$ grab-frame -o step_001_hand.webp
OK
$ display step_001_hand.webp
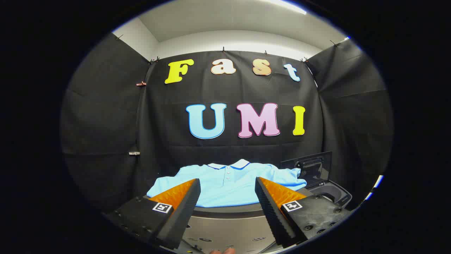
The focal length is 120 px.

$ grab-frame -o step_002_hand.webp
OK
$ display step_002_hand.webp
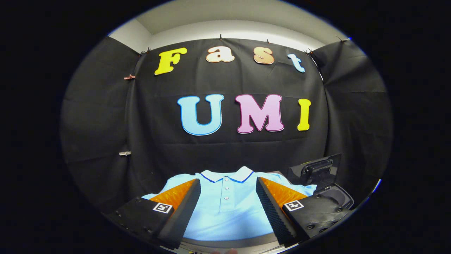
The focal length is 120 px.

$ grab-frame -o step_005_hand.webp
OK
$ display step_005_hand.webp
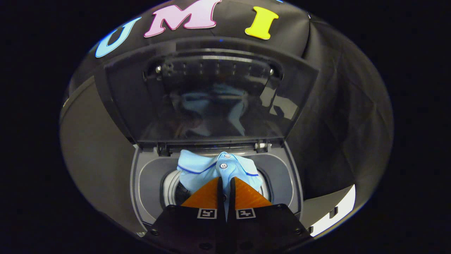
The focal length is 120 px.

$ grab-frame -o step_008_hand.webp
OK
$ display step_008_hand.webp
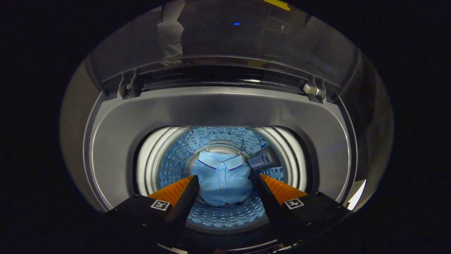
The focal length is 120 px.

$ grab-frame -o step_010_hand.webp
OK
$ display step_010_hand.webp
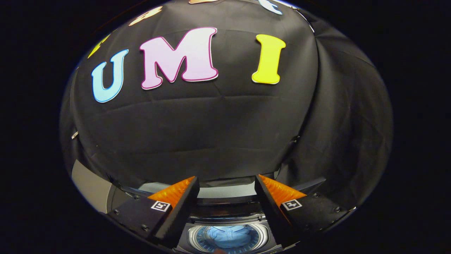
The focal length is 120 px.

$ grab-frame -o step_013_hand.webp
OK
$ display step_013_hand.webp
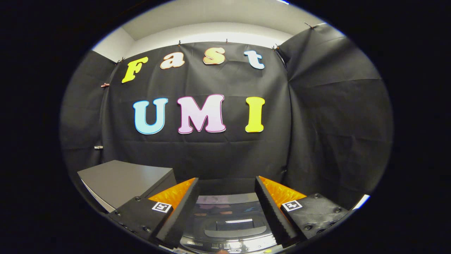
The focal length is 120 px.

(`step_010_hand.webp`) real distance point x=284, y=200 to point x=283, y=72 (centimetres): 61.3
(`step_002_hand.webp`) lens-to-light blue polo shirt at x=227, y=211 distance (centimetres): 17.1
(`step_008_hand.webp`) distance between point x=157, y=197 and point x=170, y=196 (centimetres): 1.4
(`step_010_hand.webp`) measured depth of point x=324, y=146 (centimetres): 50.2
